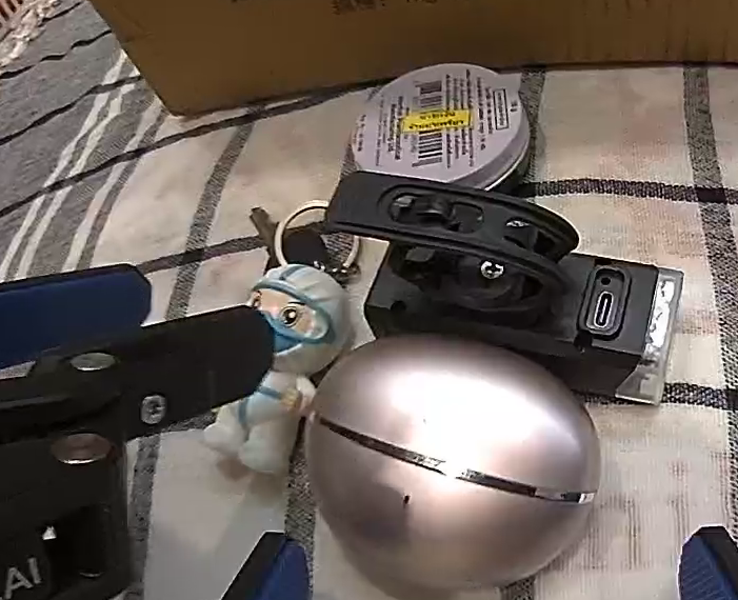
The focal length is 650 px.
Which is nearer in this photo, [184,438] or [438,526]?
[438,526]

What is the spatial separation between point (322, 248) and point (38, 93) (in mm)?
244

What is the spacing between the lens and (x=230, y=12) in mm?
190

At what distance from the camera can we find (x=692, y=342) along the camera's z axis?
0.139 m

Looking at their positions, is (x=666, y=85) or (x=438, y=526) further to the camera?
(x=666, y=85)

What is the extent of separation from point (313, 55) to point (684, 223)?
12.8 centimetres

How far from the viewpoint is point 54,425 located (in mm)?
78

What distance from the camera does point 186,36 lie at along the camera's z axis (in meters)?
0.201

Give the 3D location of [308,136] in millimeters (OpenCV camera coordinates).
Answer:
(-21, -55, 215)

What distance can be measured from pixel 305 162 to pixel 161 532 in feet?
0.397

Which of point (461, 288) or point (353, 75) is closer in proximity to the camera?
point (461, 288)

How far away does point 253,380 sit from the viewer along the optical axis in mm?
131

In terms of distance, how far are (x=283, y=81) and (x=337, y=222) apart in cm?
11.2

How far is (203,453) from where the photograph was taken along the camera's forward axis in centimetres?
16.9

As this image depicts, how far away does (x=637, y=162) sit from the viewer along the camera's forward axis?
0.550 ft

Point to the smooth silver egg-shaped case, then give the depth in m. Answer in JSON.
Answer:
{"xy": [453, 461], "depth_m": 0.117}

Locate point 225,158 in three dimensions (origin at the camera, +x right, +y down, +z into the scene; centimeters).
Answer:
(-5.2, -5.0, 22.4)

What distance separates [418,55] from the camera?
19.9cm
